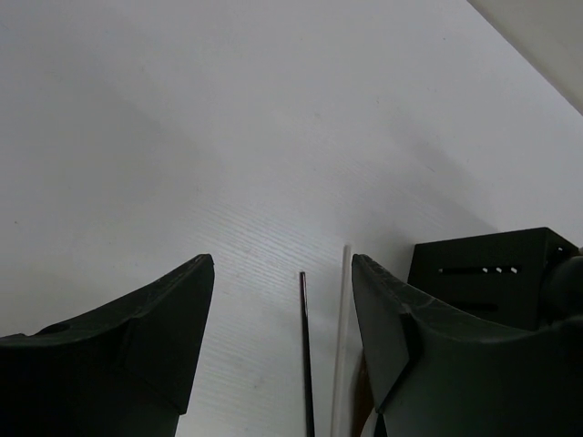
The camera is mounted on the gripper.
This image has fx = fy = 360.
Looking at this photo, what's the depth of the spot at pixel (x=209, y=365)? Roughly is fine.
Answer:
258 millimeters.
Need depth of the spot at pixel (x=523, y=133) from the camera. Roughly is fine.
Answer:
493 millimeters.
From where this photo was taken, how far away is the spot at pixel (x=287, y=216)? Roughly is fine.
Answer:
305 millimeters.
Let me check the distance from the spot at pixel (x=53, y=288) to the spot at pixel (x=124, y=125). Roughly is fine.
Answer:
121 millimeters.
